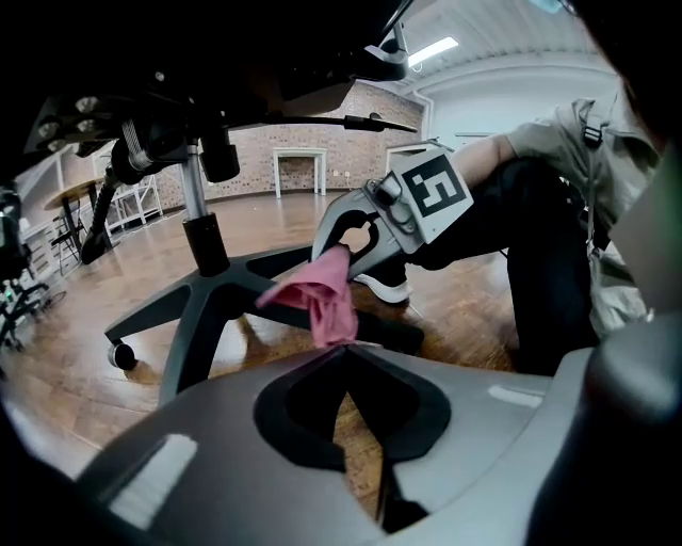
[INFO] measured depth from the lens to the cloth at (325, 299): 6.2 inches
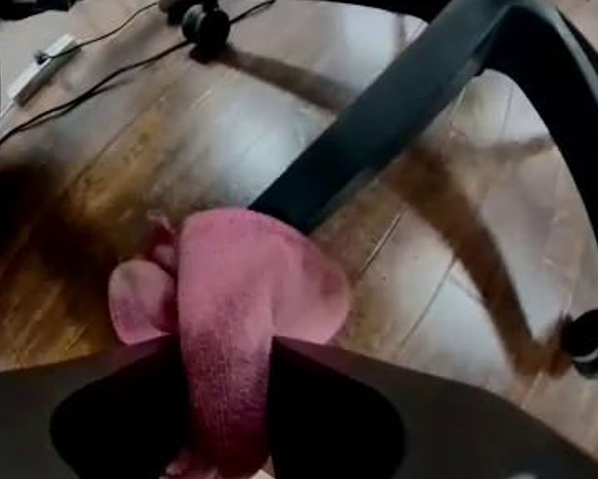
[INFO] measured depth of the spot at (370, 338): 8.4 inches
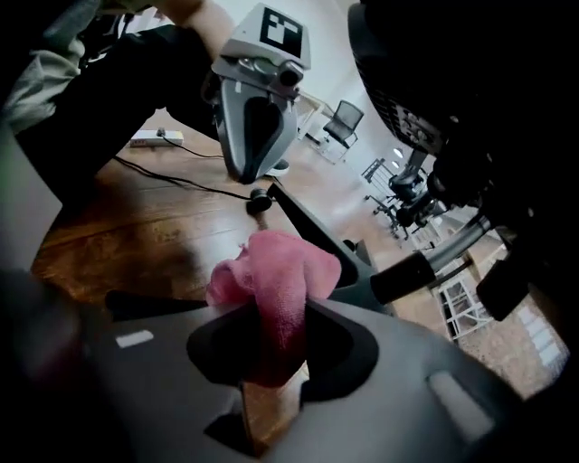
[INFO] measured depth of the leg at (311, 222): 10.7 inches
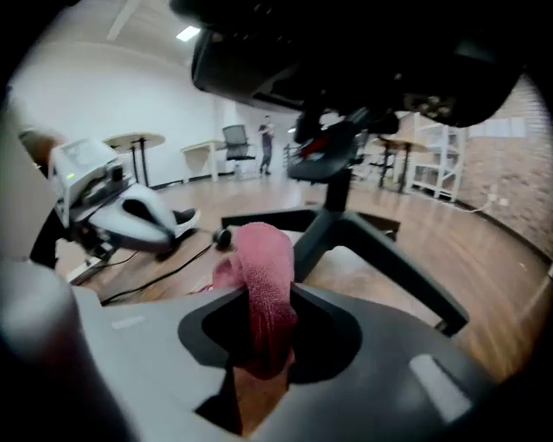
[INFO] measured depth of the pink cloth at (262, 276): 3.5 inches
